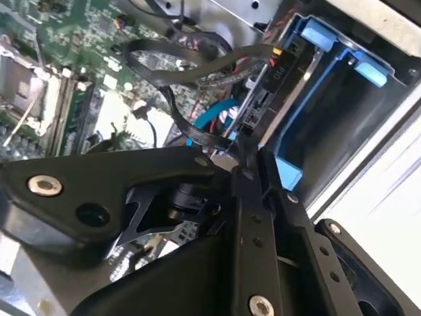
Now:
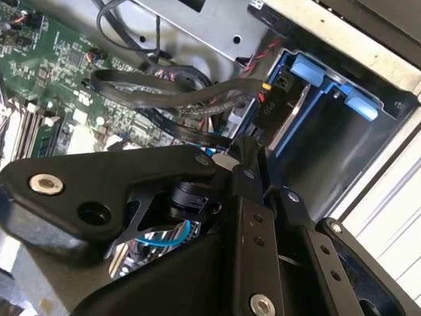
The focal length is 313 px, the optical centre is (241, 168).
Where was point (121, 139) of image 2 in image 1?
[146, 104]
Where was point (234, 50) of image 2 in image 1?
[253, 16]
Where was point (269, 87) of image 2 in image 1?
[279, 51]
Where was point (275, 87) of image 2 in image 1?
[286, 51]
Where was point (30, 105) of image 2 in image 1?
[65, 70]
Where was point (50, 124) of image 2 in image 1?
[83, 89]
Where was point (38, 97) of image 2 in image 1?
[73, 63]
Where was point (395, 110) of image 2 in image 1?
[408, 77]
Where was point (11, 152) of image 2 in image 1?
[50, 114]
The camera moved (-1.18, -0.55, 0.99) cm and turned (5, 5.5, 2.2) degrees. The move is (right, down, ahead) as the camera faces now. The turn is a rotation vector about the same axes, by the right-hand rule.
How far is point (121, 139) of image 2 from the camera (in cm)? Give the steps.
Match in image 1: (146, 104)
Lens distortion: small
Without the rotation = (146, 104) rotated by (-5, -5.5, -2.2) degrees = (112, 135)
Shift in x = 112 − 121 = -9 px, too small to triangulate
Depth by eye ≈ 32.1 cm
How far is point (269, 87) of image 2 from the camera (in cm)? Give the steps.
Match in image 1: (279, 51)
Lens distortion: small
Without the rotation = (279, 51) rotated by (-5, -5.5, -2.2) degrees = (244, 81)
Shift in x = 244 − 269 = -25 px
Pixels from centre = 244 − 241 = 3 px
Depth = (focal length × move right − pixels from centre × move ahead) ÷ shift = (313 × (-1.18) − 3 × 0.99) ÷ (-25) = (-369.34 − 2.97) ÷ (-25) = -372.31 ÷ (-25) = 14.9 cm
